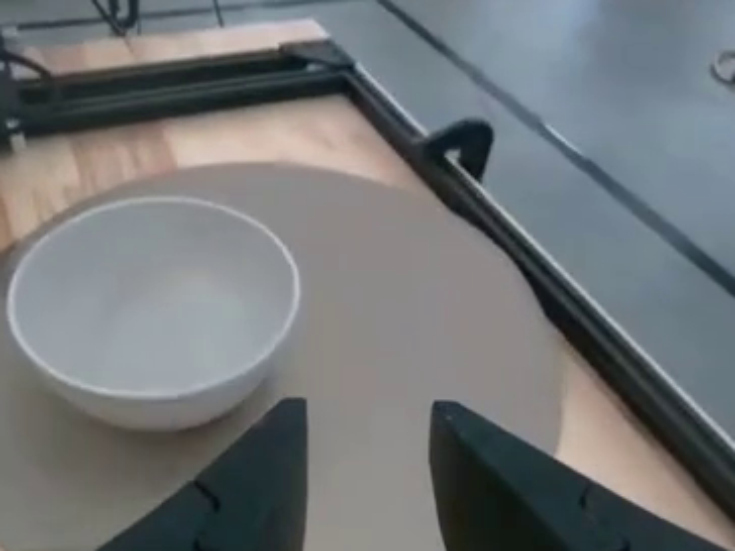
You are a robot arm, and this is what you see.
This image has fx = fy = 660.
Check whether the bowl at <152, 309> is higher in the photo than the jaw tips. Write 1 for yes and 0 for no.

1

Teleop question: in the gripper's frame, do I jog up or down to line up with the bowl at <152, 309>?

down

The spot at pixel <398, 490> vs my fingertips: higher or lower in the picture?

lower

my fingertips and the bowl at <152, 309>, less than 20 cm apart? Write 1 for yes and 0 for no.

0

